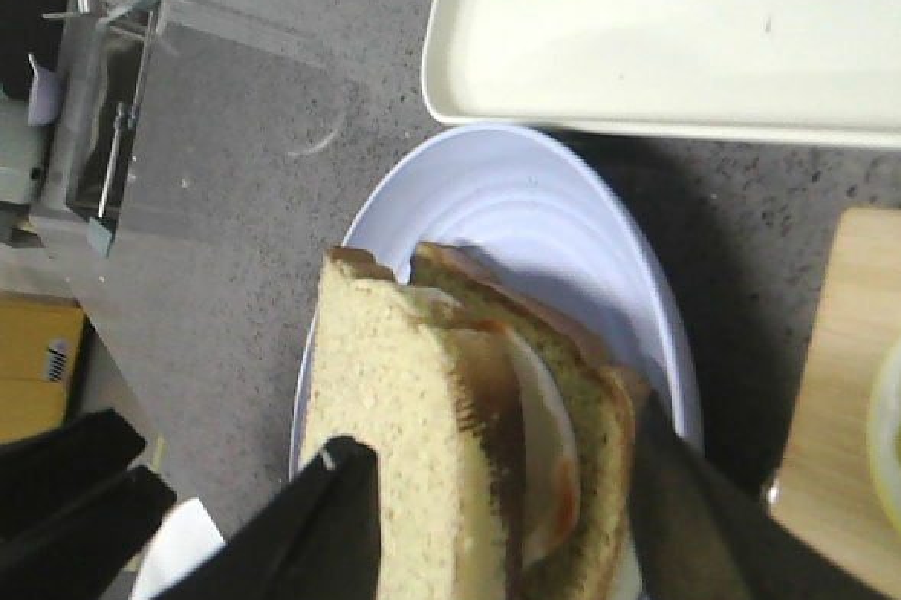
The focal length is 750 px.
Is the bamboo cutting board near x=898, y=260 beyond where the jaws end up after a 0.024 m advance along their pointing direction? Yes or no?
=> yes
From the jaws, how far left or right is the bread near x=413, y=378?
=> Best guess: 0.023 m left.
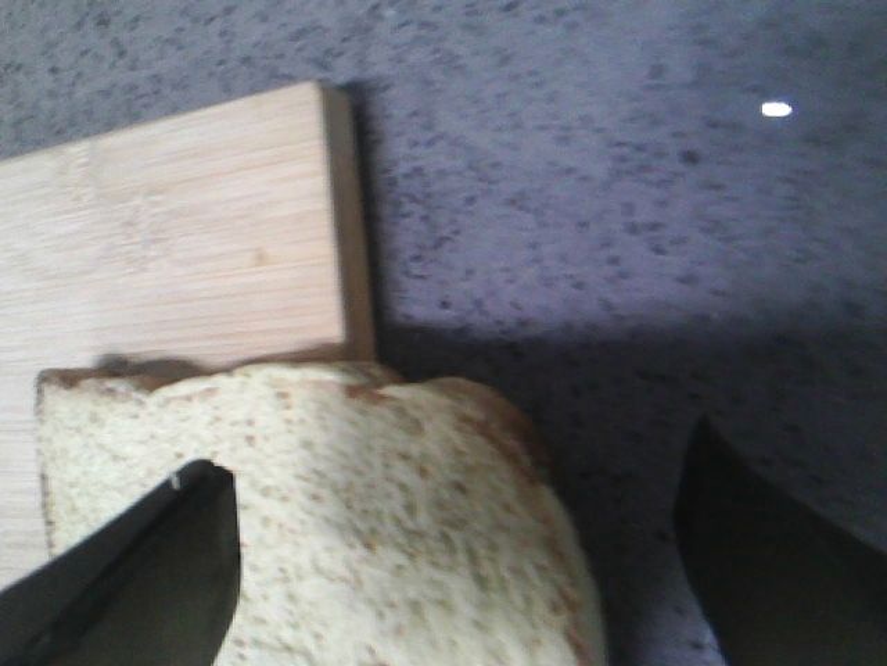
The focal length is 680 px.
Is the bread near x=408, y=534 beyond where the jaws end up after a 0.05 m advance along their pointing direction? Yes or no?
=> no
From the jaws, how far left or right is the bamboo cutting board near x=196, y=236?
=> Best guess: 0.071 m left.
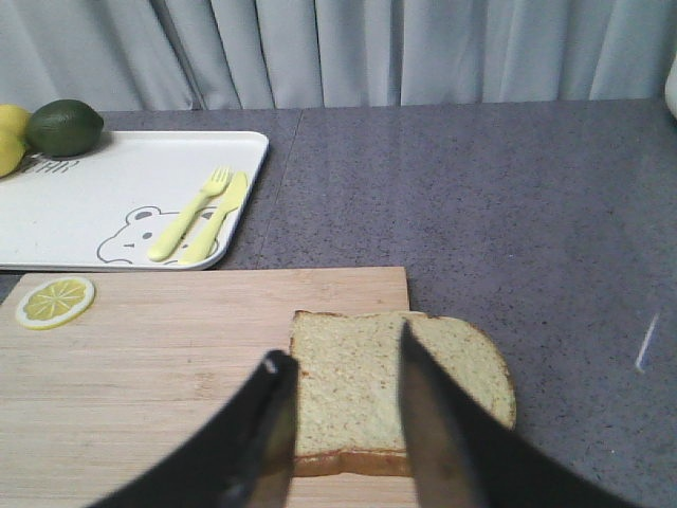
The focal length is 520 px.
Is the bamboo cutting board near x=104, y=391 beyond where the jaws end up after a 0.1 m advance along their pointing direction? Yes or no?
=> yes
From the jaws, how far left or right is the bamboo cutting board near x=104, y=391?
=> Best guess: 0.160 m left.
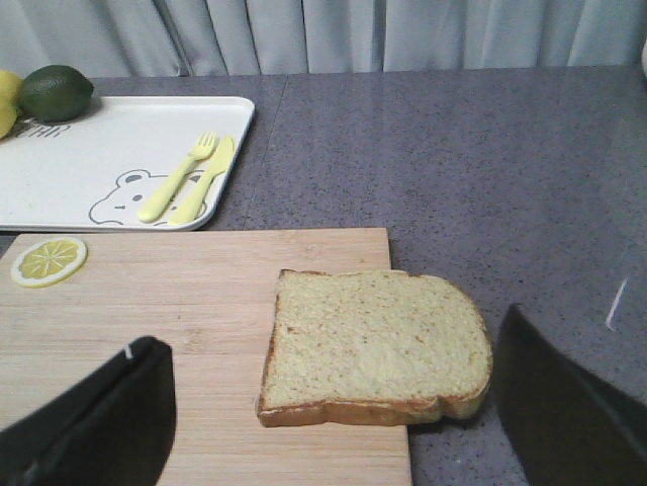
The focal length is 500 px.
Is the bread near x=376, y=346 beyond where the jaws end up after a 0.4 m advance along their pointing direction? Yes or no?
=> no
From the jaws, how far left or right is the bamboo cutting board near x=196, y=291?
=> Best guess: 0.101 m left.
